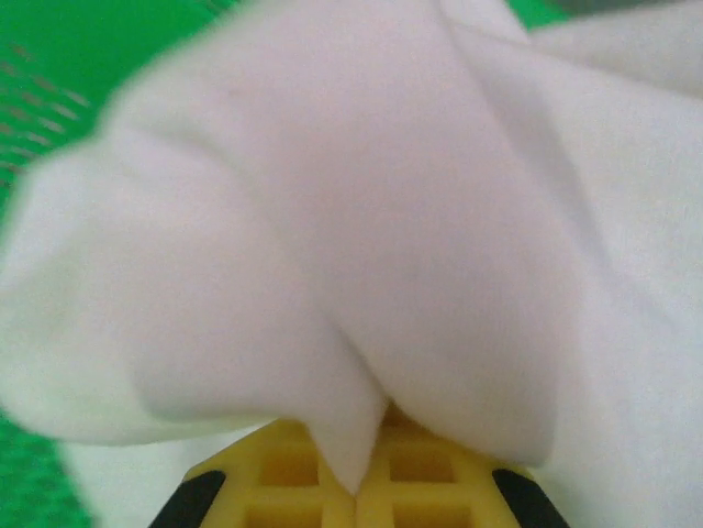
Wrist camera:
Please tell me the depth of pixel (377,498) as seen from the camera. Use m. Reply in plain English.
Pixel (377,498) appears at a camera distance of 0.057 meters.
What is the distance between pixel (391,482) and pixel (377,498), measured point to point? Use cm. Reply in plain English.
A straight line from pixel (391,482) to pixel (377,498) would be 0.5 centimeters long.
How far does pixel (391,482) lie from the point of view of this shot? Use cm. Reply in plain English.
From the viewpoint of this photo, pixel (391,482) is 6.2 centimeters away.
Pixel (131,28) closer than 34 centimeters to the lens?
Yep.
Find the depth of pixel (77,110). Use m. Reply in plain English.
The estimated depth of pixel (77,110) from the camera is 0.155 meters.
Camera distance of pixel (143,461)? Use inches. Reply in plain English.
The distance from the camera to pixel (143,461) is 5.5 inches.
